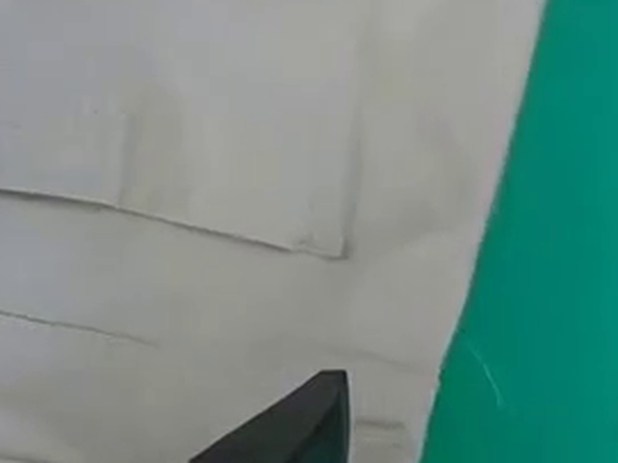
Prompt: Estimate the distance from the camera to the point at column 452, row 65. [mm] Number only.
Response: 170

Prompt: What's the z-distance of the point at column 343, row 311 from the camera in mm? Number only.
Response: 160

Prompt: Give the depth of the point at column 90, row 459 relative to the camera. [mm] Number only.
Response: 147

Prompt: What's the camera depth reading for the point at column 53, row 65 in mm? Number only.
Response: 154

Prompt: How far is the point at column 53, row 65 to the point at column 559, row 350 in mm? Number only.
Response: 126

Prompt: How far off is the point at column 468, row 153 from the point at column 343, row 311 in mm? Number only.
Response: 47

